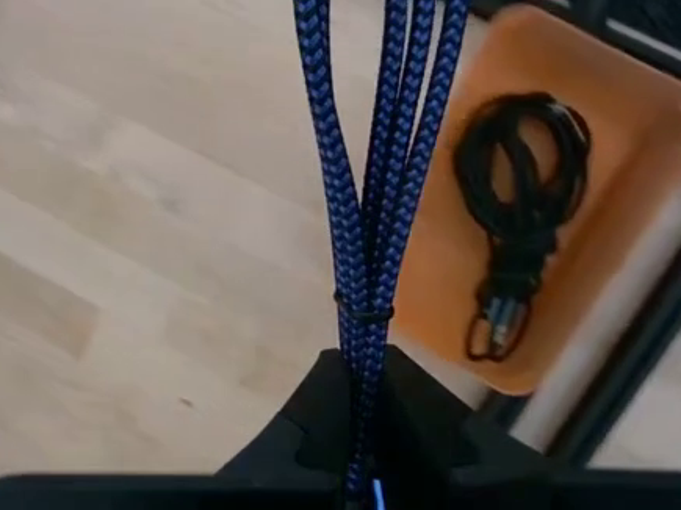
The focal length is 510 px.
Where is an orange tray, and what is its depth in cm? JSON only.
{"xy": [648, 114], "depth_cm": 29.2}
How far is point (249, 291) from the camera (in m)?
0.371
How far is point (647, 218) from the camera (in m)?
0.263
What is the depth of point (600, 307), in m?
0.332
